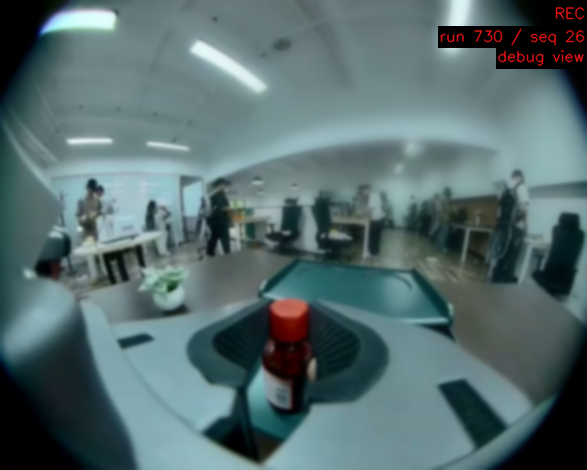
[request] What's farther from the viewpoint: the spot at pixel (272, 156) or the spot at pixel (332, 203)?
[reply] the spot at pixel (332, 203)
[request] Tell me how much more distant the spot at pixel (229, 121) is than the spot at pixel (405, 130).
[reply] 162 cm
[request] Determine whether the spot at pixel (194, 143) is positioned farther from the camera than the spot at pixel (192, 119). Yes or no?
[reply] yes
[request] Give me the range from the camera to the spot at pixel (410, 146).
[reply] 261 cm
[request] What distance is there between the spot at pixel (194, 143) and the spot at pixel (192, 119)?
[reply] 154 cm
